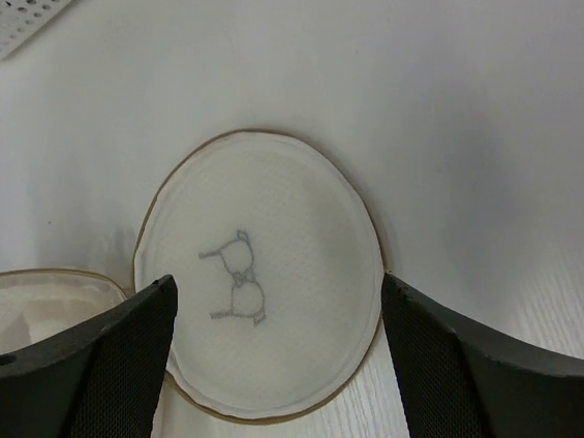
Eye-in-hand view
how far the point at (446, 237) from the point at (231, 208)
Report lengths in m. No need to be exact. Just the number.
0.12
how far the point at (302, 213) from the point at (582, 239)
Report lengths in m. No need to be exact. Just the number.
0.13
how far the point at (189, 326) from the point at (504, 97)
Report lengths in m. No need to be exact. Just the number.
0.21
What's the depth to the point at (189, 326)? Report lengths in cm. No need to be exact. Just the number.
25
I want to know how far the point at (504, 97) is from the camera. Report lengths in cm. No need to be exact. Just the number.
19
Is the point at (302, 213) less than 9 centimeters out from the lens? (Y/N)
N.
